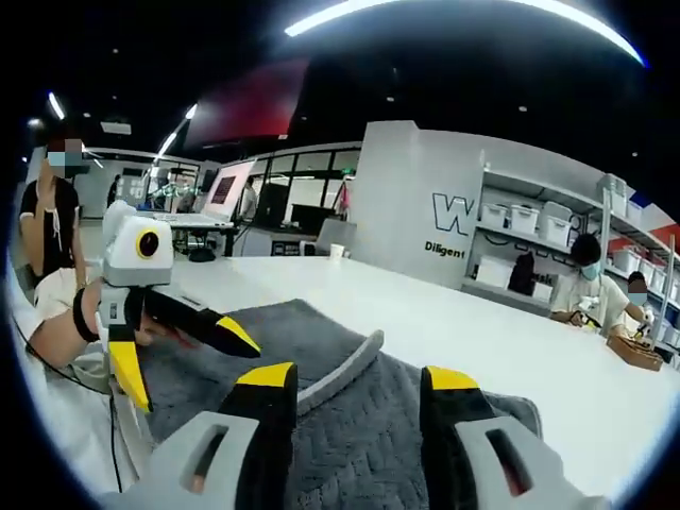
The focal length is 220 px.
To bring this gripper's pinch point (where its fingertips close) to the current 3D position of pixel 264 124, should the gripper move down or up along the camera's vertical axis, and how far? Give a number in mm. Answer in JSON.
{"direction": "up", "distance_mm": 534}

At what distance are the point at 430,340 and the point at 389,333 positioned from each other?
80 mm

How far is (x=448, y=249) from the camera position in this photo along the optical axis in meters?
2.325

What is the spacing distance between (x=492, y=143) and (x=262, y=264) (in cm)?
275.2

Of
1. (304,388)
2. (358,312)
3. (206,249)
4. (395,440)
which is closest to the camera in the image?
(395,440)

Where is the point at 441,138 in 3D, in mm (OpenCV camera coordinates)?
(1132, -1597, 2328)

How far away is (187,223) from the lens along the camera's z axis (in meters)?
0.542

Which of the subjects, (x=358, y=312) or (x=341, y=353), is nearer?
(x=341, y=353)

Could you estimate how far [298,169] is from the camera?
13.619 feet

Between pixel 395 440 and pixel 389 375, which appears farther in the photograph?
pixel 389 375

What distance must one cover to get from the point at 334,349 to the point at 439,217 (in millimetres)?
2416

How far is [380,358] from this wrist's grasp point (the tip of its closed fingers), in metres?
0.183

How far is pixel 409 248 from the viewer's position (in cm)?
261.0

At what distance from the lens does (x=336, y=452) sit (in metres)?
0.129

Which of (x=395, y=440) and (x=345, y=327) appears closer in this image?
(x=395, y=440)

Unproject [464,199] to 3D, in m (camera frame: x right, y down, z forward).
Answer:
(1.270, -0.745, 2.207)

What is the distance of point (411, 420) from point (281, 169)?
498.9 cm

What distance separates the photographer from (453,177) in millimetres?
2278

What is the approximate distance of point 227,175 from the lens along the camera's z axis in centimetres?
72.5

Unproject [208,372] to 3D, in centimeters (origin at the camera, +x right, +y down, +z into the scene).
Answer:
(-14.3, 10.7, 17.4)

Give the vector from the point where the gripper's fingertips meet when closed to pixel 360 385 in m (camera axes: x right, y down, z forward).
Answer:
(-0.001, 0.079, 0.099)

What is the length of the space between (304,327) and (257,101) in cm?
79.5

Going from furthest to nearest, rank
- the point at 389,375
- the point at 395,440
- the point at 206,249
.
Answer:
1. the point at 206,249
2. the point at 389,375
3. the point at 395,440

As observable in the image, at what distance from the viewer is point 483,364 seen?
0.980 feet

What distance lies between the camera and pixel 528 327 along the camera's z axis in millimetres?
526

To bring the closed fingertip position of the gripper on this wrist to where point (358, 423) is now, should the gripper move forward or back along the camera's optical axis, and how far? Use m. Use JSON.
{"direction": "forward", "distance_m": 0.039}
